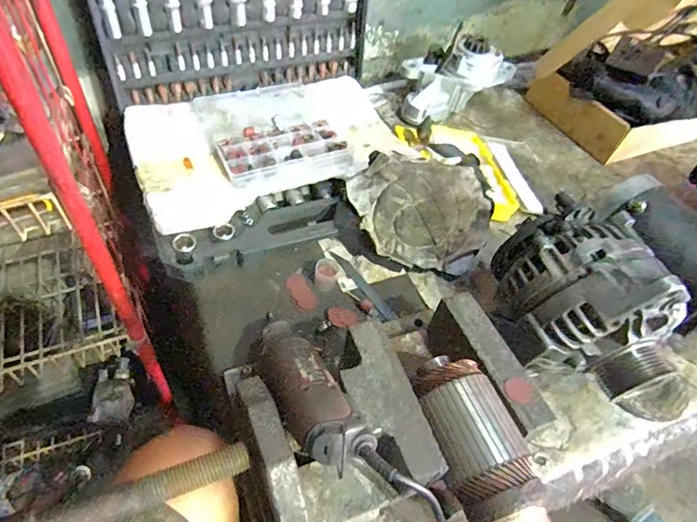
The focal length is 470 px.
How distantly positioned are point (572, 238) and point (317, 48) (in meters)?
0.49

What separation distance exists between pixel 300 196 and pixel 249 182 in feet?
0.23

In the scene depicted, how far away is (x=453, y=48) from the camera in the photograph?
2.572ft

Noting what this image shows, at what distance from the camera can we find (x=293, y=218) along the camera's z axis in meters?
0.60

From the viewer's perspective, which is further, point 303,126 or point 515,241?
point 303,126

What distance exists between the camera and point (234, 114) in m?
0.71

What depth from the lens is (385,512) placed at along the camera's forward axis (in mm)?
415

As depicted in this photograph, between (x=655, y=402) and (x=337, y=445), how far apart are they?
1.309 feet

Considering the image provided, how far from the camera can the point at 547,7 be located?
0.99m

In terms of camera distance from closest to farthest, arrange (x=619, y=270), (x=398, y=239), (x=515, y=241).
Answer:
(x=619, y=270) < (x=515, y=241) < (x=398, y=239)

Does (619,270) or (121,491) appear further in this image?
(619,270)

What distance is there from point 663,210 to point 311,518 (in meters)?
0.52

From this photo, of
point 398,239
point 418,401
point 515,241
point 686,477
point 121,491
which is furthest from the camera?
point 686,477

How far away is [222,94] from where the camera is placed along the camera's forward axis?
706 millimetres

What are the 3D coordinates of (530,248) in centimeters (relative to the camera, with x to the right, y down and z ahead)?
(18.4, -1.2, 49.1)

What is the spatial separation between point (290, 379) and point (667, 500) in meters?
1.13

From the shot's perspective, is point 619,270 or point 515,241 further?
point 515,241

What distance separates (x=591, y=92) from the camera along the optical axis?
77.8 cm

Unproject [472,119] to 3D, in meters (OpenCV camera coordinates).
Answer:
(0.214, -0.246, 0.849)

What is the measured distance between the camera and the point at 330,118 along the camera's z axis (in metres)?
0.71

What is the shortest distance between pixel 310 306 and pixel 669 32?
841 mm

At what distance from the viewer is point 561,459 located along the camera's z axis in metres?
0.48

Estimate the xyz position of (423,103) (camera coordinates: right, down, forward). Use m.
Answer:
(0.122, -0.260, 0.801)
